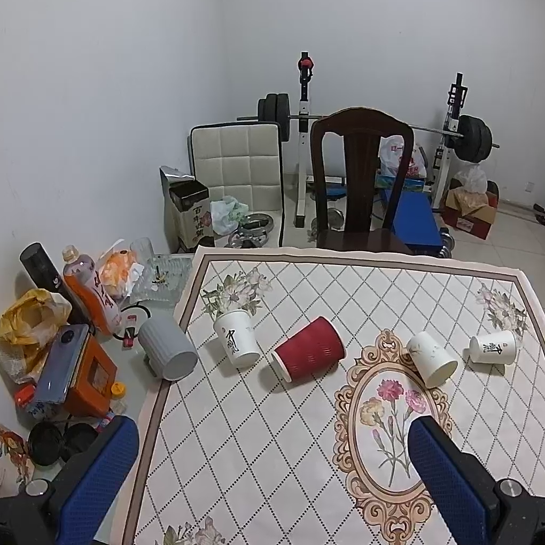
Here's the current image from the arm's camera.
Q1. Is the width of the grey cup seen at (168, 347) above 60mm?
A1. Yes

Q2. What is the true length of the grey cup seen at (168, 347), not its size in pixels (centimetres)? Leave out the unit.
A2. 12.8

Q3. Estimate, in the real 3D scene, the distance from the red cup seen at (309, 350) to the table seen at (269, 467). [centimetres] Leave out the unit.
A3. 20.4

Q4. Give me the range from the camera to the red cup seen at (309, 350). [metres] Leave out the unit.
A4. 0.542

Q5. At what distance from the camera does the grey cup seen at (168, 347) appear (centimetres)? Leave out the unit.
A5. 54.8

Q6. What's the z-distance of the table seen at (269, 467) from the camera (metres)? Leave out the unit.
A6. 0.483

